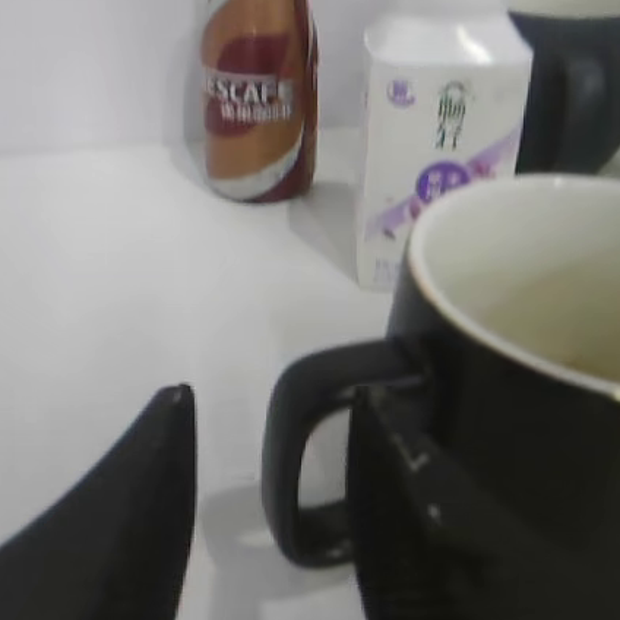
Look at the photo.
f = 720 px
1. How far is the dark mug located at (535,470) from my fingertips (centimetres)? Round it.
Something like 5 cm.
